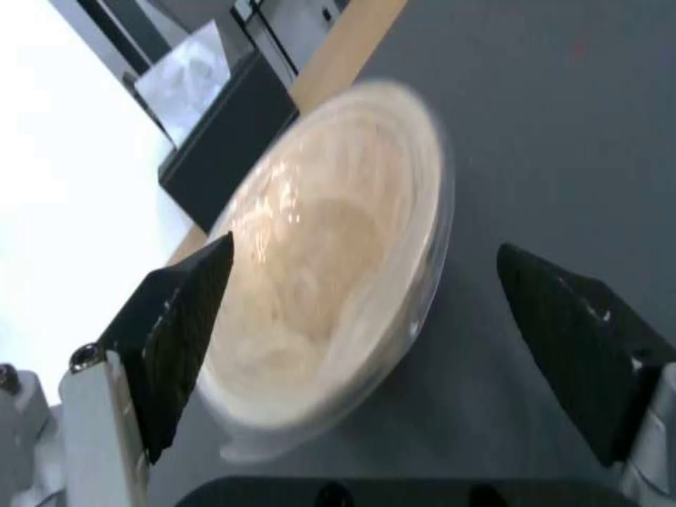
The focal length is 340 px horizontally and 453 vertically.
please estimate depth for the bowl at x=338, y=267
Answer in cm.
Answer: Looks like 21.3 cm.
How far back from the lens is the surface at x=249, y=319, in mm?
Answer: Around 209 mm.
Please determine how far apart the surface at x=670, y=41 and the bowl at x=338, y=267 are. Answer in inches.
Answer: Approximately 8.1 in.
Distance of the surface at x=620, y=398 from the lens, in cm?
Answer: It's about 7.8 cm away.
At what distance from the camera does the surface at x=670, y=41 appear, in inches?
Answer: 7.3 in or so.
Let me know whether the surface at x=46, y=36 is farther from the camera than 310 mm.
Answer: Yep
